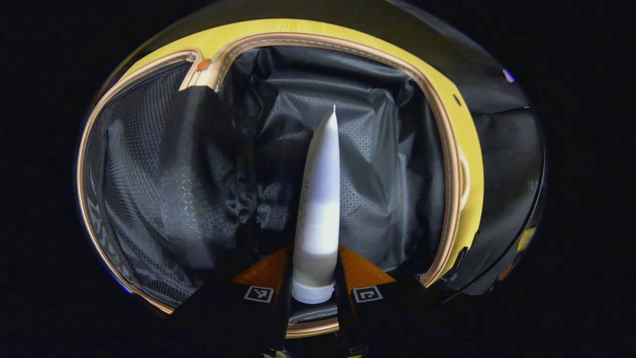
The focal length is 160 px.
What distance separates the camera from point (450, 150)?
0.16 metres

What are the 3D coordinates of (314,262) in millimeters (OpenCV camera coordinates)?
(-2, 63, 93)

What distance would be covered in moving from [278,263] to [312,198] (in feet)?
0.20

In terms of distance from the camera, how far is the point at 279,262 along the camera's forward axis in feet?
0.33

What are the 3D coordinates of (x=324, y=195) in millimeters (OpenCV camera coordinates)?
(5, 12, 108)

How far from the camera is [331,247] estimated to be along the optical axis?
99 millimetres

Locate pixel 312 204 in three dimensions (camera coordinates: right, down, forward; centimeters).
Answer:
(-0.3, 1.9, 10.8)

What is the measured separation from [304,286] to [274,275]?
0.084 ft

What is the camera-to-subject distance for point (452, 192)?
6.25 inches

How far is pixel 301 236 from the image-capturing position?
0.340ft

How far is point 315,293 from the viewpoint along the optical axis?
3.45 inches

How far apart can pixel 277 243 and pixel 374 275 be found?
4.80 inches

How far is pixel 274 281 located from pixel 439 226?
9.33 inches

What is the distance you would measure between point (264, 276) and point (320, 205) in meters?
0.07

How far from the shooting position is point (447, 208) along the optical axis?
16.9 centimetres

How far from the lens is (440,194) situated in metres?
0.18

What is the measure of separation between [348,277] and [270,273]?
5.1 centimetres

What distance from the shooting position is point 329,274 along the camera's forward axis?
0.09 meters
